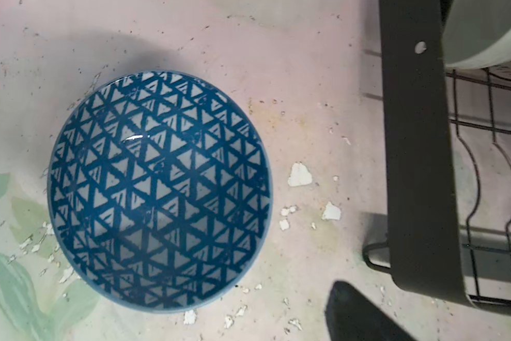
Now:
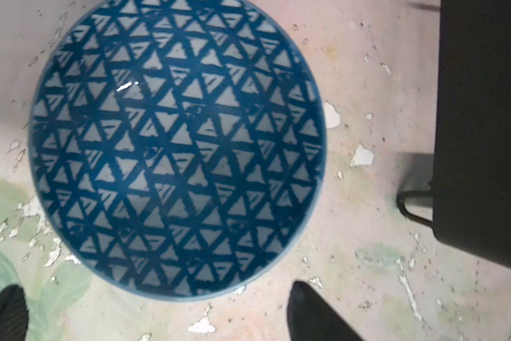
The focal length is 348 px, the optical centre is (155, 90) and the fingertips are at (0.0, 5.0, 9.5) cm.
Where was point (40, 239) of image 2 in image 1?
[57, 257]
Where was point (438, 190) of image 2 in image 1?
[392, 239]
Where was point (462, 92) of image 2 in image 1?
[402, 158]
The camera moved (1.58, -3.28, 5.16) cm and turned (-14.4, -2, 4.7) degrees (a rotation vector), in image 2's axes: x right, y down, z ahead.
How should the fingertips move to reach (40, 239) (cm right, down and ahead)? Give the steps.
In image 1: (57, 257)
Lens distortion: small
Corrected for the turn = (57, 257) rotated by (14.4, 2, -4.7) degrees = (87, 164)
Parallax in y = 164 - 239 = -75 px
Pixels from centre = 164 - 90 = 74 px
Depth = (focal length × move down - pixels from centre × move ahead) / parallax = (348 × (-3.28) - 74 × 5.16) / (-75) = (-1141.44 - 381.84) / (-75) = -1523.28 / (-75) = 20.3 cm
Right of the camera ≈ -6.7 cm
Down from the camera ≈ 8.1 cm
From the fingertips = (right, down, depth) - fingertips = (-6.7, 8.1, 20.3) - (0.0, 5.0, 9.5) = (-6.7, 3.1, 10.8) cm
Between the fingers? no
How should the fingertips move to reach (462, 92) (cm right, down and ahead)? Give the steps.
In image 1: (402, 158)
Lens distortion: small
Corrected for the turn = (402, 158) rotated by (14.4, 2, -4.7) degrees = (419, 49)
Parallax in x = 419 - 462 = -43 px
Pixels from centre = 419 - 155 = 264 px
Depth = (focal length × move right - pixels from centre × move ahead) / parallax = (348 × 1.58 - 264 × 5.16) / (-43) = (549.84 - 1362.24) / (-43) = -812.4 / (-43) = 18.9 cm
Right of the camera = (x - centre x) × depth / focal length = (462 - 155) × 18.9 / 348 = 16.7 cm
Down from the camera = (y - centre y) × depth / focal length = (92 - 90) × 18.9 / 348 = 0.1 cm
From the fingertips = (right, down, depth) - fingertips = (16.7, 0.1, 18.9) - (0.0, 5.0, 9.5) = (16.7, -4.9, 9.4) cm
Between the fingers? no
